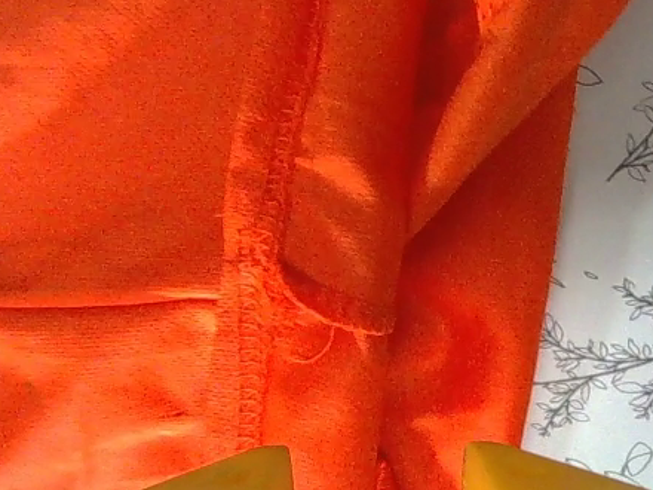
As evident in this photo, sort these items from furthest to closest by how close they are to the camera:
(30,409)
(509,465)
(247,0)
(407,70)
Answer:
(30,409) → (247,0) → (407,70) → (509,465)

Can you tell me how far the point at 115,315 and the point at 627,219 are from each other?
0.439ft

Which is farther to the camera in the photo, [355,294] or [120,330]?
[120,330]

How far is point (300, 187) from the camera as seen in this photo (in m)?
0.128

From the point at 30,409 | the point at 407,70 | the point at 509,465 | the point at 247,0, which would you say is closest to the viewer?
the point at 509,465

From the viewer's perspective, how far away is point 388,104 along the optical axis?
0.124 meters

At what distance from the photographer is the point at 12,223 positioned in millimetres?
167

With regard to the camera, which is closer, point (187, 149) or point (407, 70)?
point (407, 70)

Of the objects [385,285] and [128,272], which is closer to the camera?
[385,285]

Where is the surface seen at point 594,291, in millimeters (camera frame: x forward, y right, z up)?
(145, 70, -12)

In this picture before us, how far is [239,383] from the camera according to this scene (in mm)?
142

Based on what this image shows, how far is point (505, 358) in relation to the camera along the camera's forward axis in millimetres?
148

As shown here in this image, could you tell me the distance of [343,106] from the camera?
124 millimetres

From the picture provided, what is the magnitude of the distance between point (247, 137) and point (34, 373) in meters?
0.094

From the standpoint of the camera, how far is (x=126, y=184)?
159 millimetres

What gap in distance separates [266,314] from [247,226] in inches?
0.82

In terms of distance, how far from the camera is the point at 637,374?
0.478 feet

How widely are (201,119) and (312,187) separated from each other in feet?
0.145

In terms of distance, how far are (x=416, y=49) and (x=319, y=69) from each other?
0.022 metres

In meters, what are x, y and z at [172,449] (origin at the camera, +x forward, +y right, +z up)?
(0.166, -0.043, -0.058)

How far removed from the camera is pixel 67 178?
0.162m

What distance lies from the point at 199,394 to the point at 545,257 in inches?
3.84

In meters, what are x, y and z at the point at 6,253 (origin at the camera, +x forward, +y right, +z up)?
(0.167, -0.089, -0.002)
